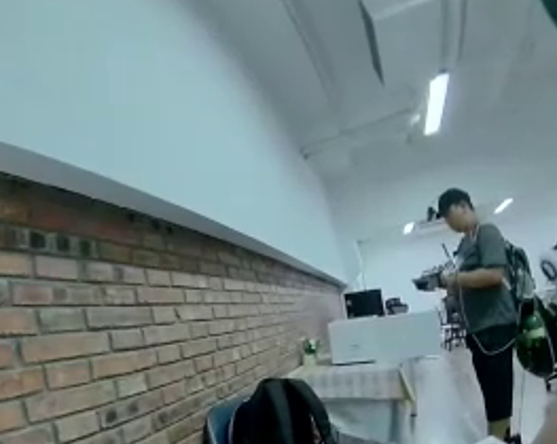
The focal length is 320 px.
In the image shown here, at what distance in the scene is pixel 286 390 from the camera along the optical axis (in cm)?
96.2

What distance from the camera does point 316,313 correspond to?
298.9 cm

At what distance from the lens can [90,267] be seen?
2.080ft

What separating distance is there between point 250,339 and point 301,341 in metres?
0.935

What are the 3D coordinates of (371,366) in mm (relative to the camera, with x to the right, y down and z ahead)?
(557, 759, 1760)

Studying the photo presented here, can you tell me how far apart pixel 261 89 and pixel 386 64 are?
105.1 centimetres

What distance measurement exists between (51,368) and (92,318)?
0.520 ft

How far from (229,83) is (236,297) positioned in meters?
1.202

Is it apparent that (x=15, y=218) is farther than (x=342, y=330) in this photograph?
No

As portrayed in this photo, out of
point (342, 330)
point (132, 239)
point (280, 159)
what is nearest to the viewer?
point (132, 239)

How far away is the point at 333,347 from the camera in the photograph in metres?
1.988

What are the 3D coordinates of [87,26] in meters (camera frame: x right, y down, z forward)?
(-0.432, -0.547, 0.712)

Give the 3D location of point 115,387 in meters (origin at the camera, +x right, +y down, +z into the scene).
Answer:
(-0.343, 0.371, 0.584)

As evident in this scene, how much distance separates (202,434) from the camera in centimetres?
84.6

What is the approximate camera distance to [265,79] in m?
3.048

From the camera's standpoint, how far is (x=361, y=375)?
1.686 meters

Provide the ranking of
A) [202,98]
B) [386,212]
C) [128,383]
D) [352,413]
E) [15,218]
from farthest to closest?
[386,212], [352,413], [202,98], [128,383], [15,218]

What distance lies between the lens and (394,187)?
16.550 feet

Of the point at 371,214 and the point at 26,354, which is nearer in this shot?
the point at 26,354

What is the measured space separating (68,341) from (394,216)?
497.3 cm

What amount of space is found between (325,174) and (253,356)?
4.050 meters

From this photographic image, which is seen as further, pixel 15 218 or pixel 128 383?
pixel 128 383

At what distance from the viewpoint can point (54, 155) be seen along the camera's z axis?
475mm
